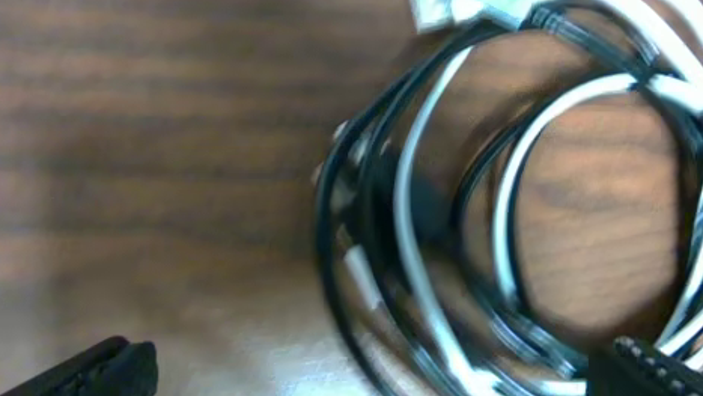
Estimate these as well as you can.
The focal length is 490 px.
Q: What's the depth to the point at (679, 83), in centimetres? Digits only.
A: 14.8
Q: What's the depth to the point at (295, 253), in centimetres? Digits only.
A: 13.7
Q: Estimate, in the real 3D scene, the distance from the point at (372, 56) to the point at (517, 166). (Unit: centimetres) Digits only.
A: 5.4
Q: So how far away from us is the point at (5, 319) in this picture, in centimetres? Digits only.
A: 12.4
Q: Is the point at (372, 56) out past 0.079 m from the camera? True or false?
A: true
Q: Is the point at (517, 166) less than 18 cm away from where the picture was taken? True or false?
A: true
